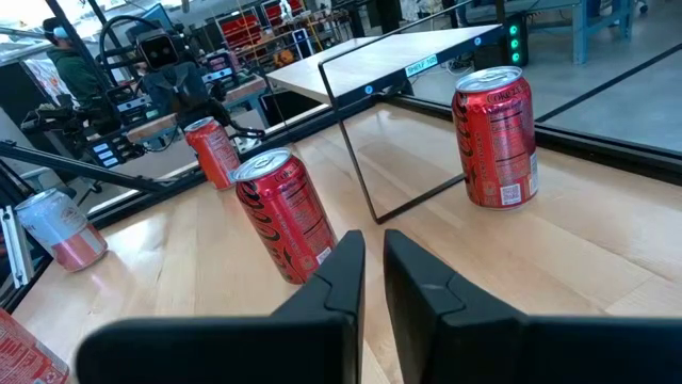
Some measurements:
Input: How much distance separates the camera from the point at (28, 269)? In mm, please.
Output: about 580 mm
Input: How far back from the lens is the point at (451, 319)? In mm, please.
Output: about 59 mm
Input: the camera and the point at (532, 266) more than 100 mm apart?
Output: yes
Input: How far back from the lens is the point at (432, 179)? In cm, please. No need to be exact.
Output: about 42 cm
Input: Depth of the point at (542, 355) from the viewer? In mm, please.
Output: about 37 mm
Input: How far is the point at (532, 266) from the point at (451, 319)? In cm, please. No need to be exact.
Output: about 25 cm
